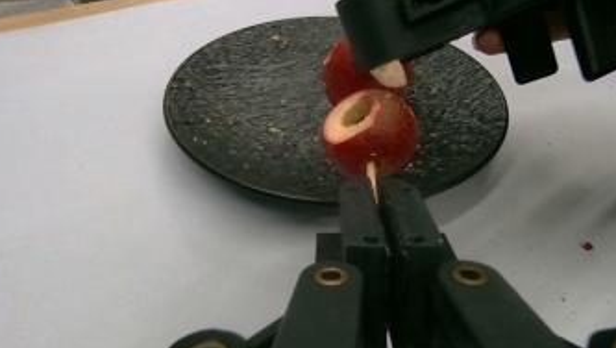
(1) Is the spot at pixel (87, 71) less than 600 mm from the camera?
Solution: Yes.
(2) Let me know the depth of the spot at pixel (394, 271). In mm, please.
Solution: 81 mm.
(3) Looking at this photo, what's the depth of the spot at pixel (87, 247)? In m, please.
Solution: 0.190 m.
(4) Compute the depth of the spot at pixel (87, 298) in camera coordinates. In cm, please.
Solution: 17.1 cm.
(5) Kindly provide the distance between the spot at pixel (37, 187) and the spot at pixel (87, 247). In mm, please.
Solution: 56 mm.
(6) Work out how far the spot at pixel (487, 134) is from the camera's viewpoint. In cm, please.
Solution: 22.1 cm.
